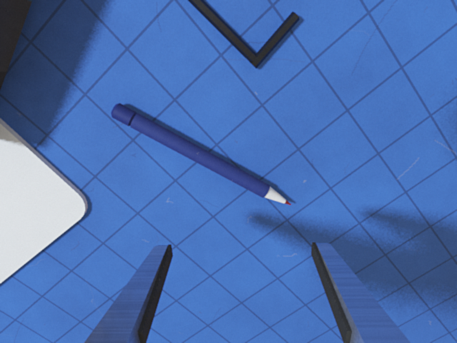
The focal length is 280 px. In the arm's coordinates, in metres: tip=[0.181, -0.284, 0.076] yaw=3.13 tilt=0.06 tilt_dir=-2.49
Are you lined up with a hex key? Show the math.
Hex key: at (238, 40)
Where the gripper would land: (236, 195)
Error right in the picture ≈ 0.002 m
Error up in the picture ≈ 0.074 m
Picture right, in the arm's axes = (cos(yaw), sin(yaw)) = (cos(3.13), sin(3.13)) = (-1.000, 0.012)
Picture up, in the arm's axes = (-sin(yaw), cos(yaw)) = (-0.012, -1.000)
Move = error right × picture right + error up × picture up = 0.002 × (-1.000, 0.012) + 0.074 × (-0.012, -1.000) = (-0.003, -0.074) m
Target = tip + move = (0.181, -0.284) + (-0.003, -0.074) = (0.178, -0.358) m
Length of the move = √((-0.003)² + (-0.074)²) = 0.074 m
Lined up (within 0.02 m)? 0.074 ≥ 0.02, so no
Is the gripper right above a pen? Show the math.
Pen: at (194, 152)
Where the gripper would land: (236, 195)
Error right in the picture ≈ -0.019 m
Error up in the picture ≈ 0.027 m
Picture right, in the arm's axes = (cos(yaw), sin(yaw)) = (cos(3.13), sin(3.13)) = (-1.000, 0.012)
Picture up, in the arm's axes = (-sin(yaw), cos(yaw)) = (-0.012, -1.000)
Move = error right × picture right + error up × picture up = -0.019 × (-1.000, 0.012) + 0.027 × (-0.012, -1.000) = (0.019, -0.027) m
Target = tip + move = (0.181, -0.284) + (0.019, -0.027) = (0.200, -0.311) m
Length of the move = √(0.019² + (-0.027)²) = 0.033 m
Lined up (within 0.02 m)? 0.033 ≥ 0.02, so no
